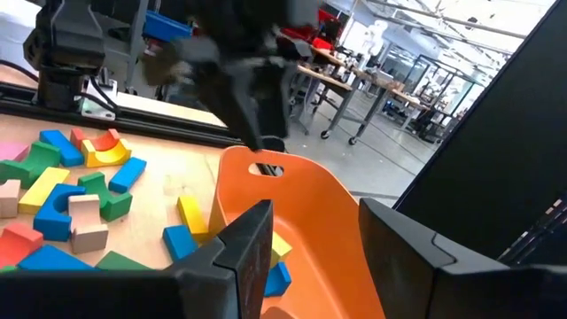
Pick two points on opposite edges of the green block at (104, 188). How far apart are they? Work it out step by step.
Real span ≈ 6.7 cm
Edges: (93, 173), (123, 215)
Span in the image = √((123 - 93)² + (215 - 173)²) = 52 px
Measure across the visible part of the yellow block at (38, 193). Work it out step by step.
Real span ≈ 6.7 cm
Edges: (22, 212), (60, 168)
Span in the image = √((60 - 22)² + (212 - 168)²) = 58 px
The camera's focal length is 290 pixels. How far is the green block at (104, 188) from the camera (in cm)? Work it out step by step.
Distance = focal length · real span / span in the image = 290 · 6.7 / 52 = 37.4 cm
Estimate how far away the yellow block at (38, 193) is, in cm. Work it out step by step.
Distance = focal length · real span / span in the image = 290 · 6.7 / 58 = 33.5 cm
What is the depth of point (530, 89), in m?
1.05
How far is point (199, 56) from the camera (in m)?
0.20
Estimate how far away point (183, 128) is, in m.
0.59
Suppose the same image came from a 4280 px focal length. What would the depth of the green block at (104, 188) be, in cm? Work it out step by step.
Distance = focal length · real span / span in the image = 4280 · 6.7 / 52 = 551.5 cm
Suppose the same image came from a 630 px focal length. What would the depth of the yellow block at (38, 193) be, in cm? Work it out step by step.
Distance = focal length · real span / span in the image = 630 · 6.7 / 58 = 72.8 cm
